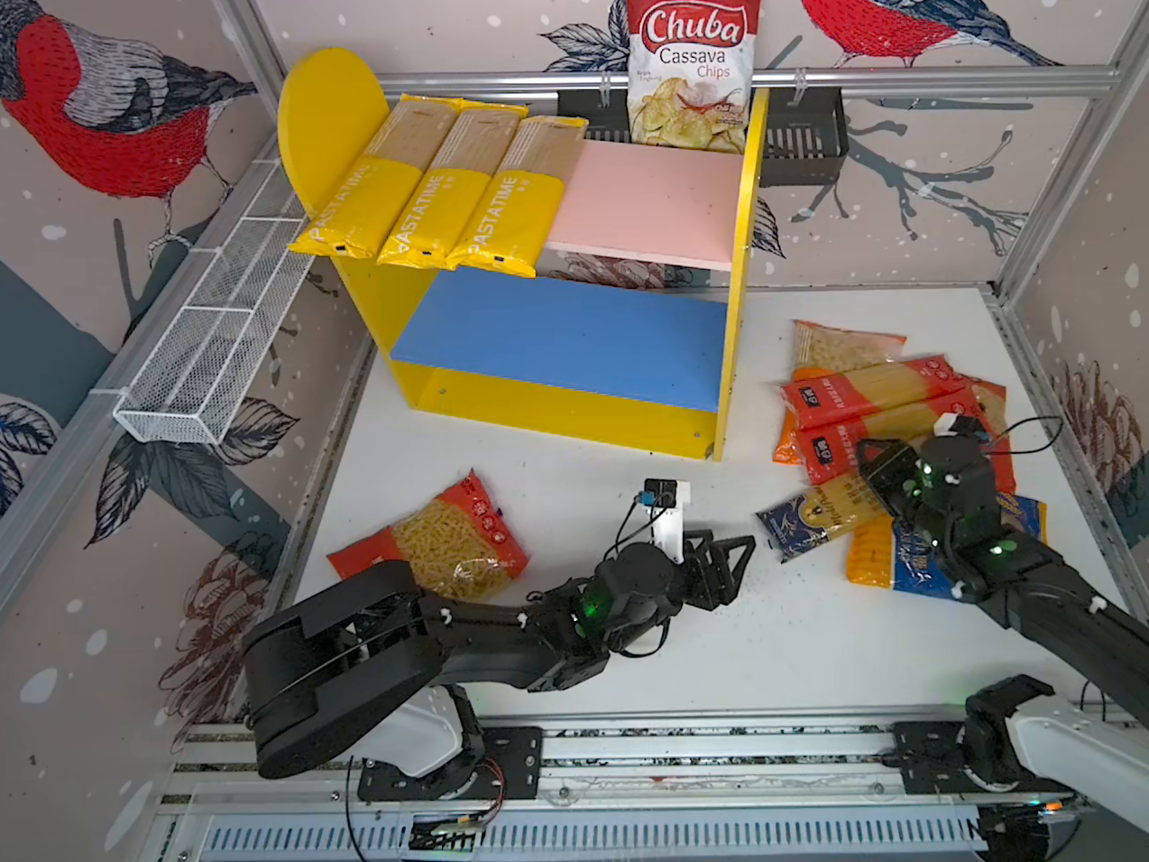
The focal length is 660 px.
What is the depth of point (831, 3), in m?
0.901
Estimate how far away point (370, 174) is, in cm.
77.0
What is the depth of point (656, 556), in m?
0.650
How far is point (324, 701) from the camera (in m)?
0.428
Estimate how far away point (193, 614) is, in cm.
78.2
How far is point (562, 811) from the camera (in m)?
0.719
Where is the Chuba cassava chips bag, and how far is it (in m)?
(692, 35), 0.858 m
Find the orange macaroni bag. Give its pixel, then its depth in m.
(818, 348), 1.087 m
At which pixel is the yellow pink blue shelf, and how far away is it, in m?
(628, 329), 0.987 m
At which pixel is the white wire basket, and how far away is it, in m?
(186, 389), 0.707 m
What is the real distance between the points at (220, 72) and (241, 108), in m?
0.049
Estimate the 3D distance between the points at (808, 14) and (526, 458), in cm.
76.3
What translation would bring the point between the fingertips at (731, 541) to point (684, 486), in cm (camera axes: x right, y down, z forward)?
-6.1, -8.1, -6.0
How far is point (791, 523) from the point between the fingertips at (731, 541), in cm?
12.8
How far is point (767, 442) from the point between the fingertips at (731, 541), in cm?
24.0
